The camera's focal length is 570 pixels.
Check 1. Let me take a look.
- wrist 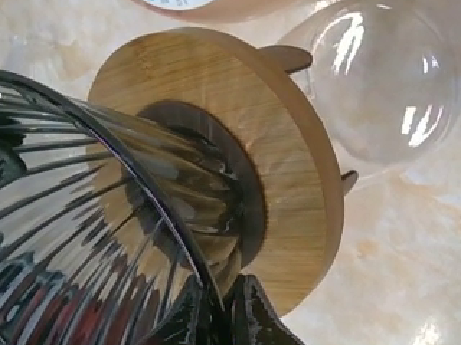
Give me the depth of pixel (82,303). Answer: 18.0 centimetres
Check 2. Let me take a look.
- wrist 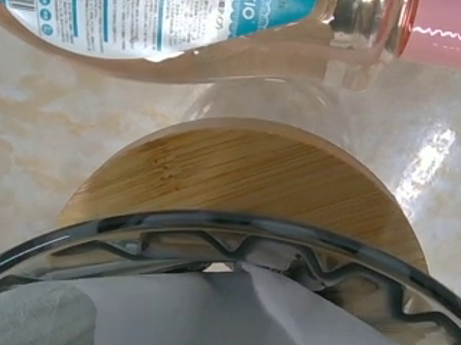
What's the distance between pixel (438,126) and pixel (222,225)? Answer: 18.3 centimetres
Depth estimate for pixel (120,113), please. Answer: 28.3 centimetres
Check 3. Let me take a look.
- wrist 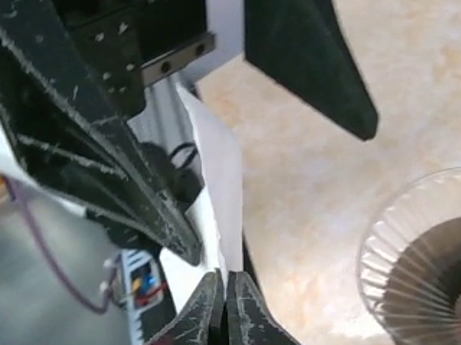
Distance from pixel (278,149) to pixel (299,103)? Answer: 6.4 centimetres
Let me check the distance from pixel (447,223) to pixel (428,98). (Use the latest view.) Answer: 29.8 centimetres
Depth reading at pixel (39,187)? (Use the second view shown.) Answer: 30.0 centimetres
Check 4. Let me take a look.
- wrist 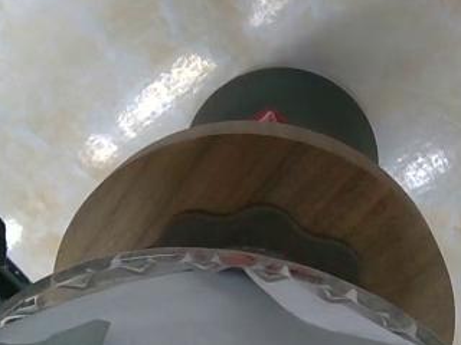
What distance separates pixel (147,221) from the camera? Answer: 13.2 centimetres
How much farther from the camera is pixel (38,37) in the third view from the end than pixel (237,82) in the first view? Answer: 7.4 centimetres
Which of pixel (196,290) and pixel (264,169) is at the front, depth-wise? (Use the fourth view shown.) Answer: pixel (196,290)
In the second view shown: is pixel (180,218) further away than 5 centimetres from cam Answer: yes
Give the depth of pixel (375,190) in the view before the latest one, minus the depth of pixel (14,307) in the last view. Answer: 44.9 centimetres
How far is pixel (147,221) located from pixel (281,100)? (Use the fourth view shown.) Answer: 12.6 centimetres
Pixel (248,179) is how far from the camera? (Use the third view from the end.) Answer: 14.2 centimetres
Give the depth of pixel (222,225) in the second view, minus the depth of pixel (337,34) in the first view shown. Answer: -17.5 centimetres
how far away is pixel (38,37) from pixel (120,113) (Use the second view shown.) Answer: 6.1 centimetres
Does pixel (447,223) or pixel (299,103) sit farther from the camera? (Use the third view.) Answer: pixel (299,103)
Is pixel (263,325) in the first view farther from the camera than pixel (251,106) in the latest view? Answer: no
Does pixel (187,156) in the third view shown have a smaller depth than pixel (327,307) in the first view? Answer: no
